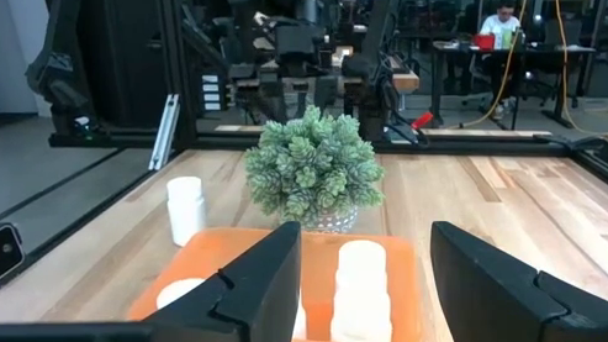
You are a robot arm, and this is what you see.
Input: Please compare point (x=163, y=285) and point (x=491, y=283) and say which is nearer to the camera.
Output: point (x=491, y=283)
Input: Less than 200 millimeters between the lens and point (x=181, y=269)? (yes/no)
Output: no
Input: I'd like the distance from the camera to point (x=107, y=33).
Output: 3146 millimeters
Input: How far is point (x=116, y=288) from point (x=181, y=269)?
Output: 114 millimeters
